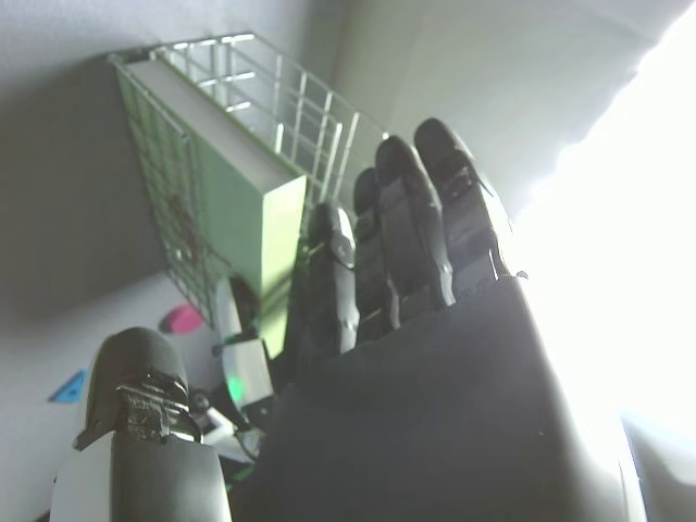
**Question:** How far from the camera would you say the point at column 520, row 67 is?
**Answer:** 0.344 m

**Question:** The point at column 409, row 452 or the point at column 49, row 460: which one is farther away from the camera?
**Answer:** the point at column 49, row 460

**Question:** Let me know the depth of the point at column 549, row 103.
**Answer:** 0.349 m

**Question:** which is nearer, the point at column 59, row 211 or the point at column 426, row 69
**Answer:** the point at column 59, row 211

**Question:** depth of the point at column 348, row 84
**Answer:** 0.437 m

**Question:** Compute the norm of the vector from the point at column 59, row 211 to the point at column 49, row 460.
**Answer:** 0.517 m

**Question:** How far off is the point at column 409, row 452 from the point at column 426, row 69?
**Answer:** 0.412 m

